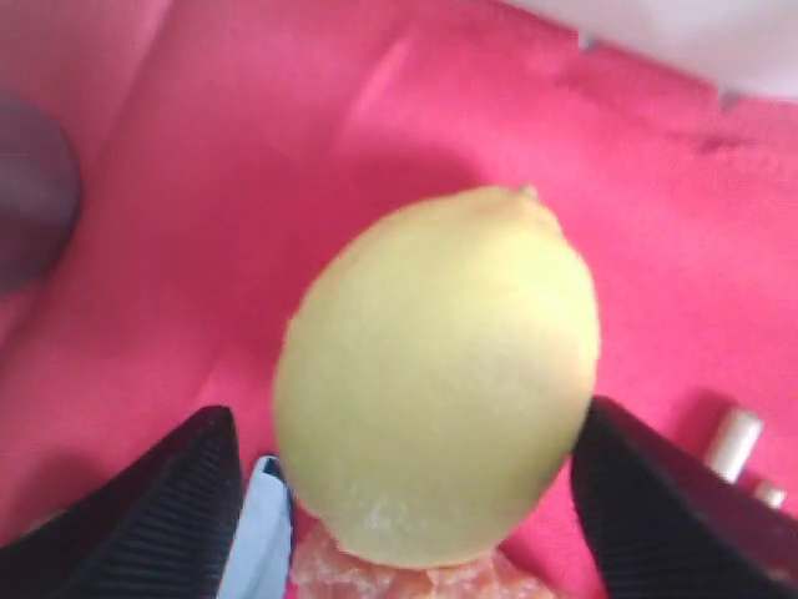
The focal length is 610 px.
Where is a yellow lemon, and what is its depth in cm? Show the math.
Position in the image: (437, 376)
Edges: (272, 392), (592, 392)
Size in the image = 592 − 272 = 320 px
Actual size ≈ 5.6 cm
Distance from the camera = focal length × actual size ÷ size in the image = 610 × 5.6 ÷ 320 = 10.7 cm
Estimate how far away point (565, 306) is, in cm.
10.3
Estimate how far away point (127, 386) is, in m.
0.16
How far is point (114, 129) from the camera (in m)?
0.16
